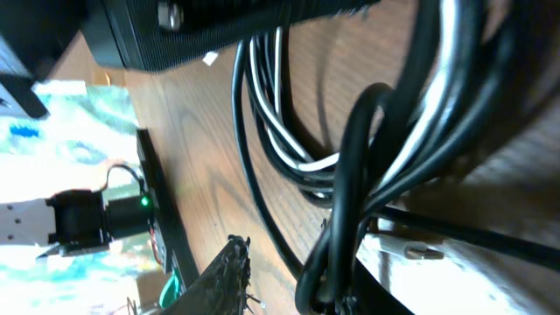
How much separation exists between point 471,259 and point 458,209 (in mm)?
15

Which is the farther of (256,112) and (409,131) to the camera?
(256,112)

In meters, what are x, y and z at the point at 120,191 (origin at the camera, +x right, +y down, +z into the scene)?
(-0.260, 0.058, 0.466)

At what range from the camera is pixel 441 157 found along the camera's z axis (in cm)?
7.8

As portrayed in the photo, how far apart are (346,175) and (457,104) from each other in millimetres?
38

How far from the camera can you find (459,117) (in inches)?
2.96

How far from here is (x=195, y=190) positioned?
12.89 inches

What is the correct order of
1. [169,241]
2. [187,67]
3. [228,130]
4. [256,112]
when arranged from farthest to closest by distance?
[169,241] > [187,67] > [228,130] > [256,112]

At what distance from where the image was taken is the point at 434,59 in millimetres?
82

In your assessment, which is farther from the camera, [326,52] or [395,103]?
[326,52]

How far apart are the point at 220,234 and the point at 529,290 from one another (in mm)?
239

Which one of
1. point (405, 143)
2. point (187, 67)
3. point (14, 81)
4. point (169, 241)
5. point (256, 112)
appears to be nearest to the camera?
point (14, 81)

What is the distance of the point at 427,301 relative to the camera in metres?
0.096

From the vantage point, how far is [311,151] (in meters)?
0.140

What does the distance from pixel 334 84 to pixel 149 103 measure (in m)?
0.487

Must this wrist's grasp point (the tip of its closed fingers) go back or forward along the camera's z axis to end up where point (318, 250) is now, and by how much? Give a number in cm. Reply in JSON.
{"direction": "back", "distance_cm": 2.2}

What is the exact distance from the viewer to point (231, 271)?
78mm

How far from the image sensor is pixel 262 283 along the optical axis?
20.6cm

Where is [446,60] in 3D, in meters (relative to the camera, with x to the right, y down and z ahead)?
(0.045, -0.025, 0.074)

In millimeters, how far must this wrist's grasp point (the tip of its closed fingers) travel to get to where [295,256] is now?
73

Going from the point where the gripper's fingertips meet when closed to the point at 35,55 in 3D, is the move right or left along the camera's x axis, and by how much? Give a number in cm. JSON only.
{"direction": "left", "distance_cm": 5.3}

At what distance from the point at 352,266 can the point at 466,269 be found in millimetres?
44

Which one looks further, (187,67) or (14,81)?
(187,67)

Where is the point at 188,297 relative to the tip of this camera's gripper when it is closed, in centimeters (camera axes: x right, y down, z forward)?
(-2.0, -0.4, -3.2)

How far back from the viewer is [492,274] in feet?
0.256

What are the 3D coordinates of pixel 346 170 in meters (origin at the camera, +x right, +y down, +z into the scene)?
(0.016, 0.003, 0.066)

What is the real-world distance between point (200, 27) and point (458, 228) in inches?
3.73
